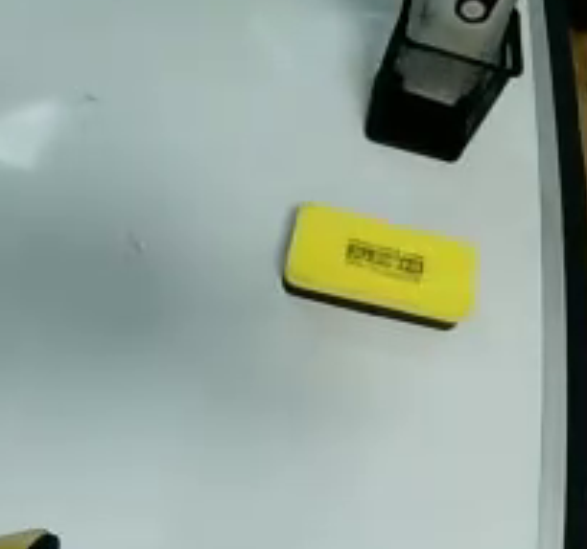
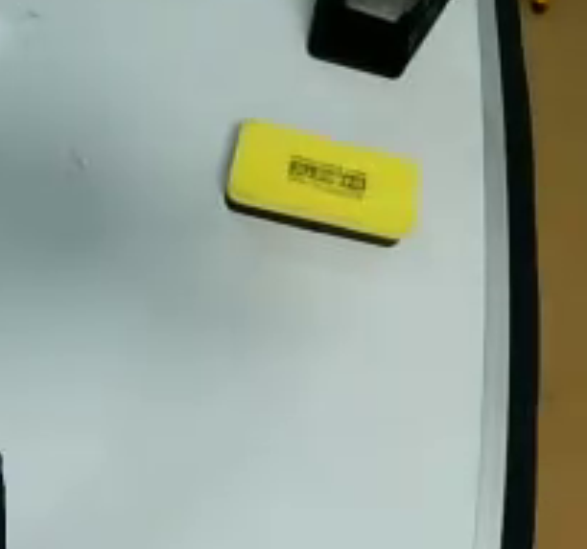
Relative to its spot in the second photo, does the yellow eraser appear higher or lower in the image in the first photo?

lower

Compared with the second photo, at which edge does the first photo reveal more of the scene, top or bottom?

top

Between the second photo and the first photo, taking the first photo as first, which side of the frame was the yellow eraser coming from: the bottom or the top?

the bottom

